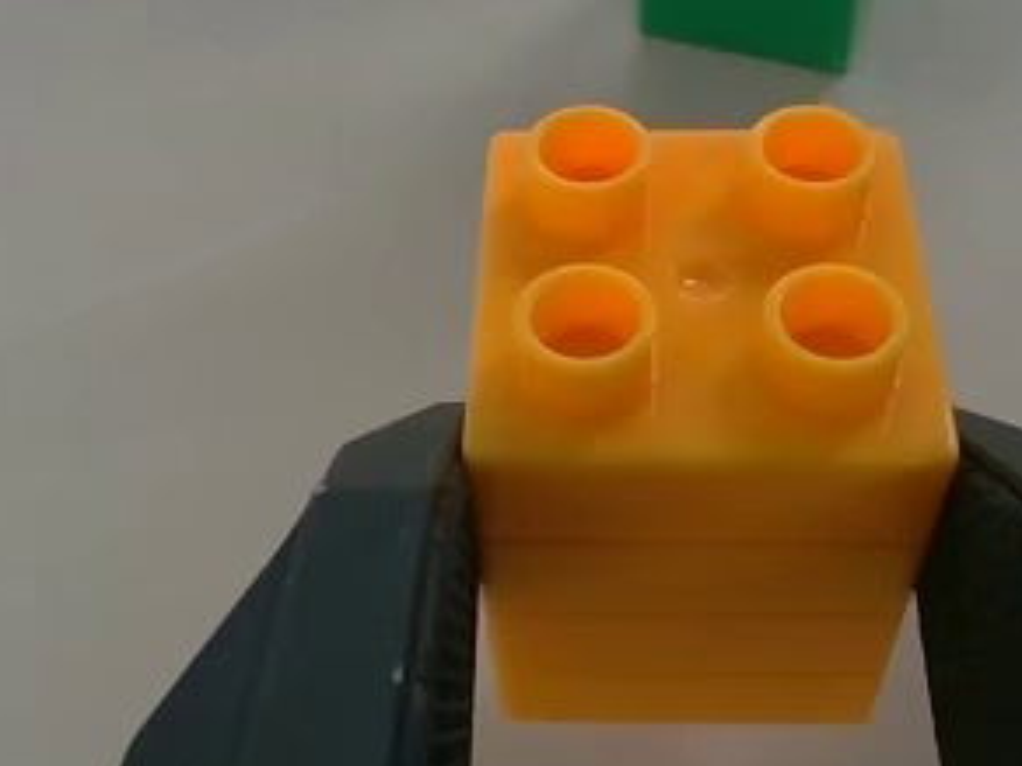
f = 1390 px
**Width across the orange-yellow cube, please. Answer in a sentence.**
The span of the orange-yellow cube from edge to edge is 3.2 cm.

**How long is the orange-yellow cube, measured along its longest visible side? Answer in a sentence.**
A ruler laid along the orange-yellow cube would read about 4.6 cm.

**depth of the orange-yellow cube
Answer in a sentence.**
The photo places the orange-yellow cube at a depth of 9.1 cm.

